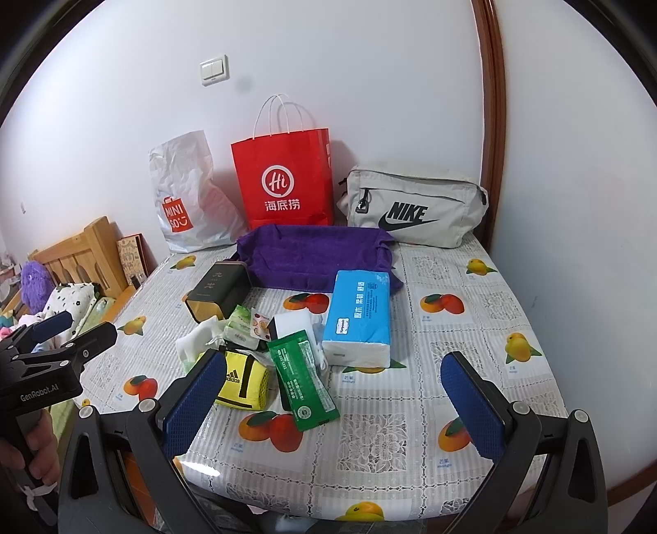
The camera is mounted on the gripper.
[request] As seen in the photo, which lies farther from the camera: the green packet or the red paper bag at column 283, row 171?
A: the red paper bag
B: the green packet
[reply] A
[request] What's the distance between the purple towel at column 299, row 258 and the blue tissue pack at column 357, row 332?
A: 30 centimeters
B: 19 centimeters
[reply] A
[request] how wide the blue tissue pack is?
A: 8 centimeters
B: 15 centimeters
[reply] A
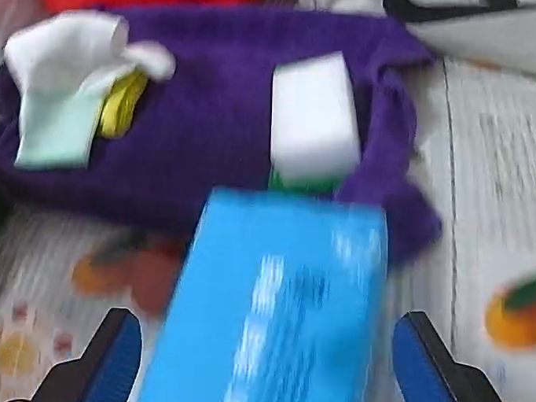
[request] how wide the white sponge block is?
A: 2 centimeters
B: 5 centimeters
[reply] B
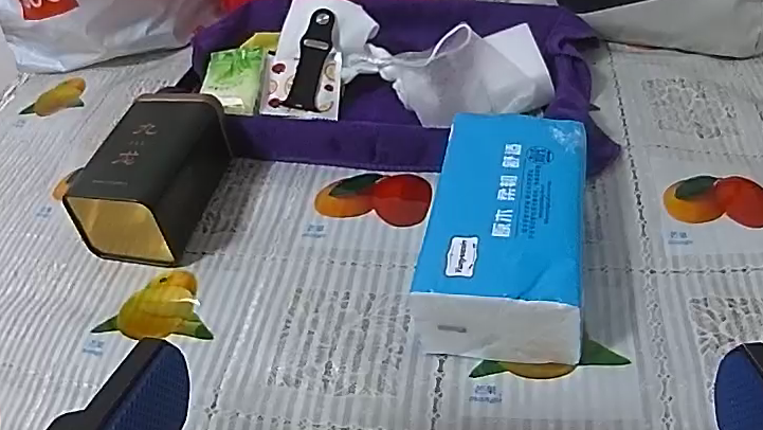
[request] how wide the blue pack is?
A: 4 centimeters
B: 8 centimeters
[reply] B
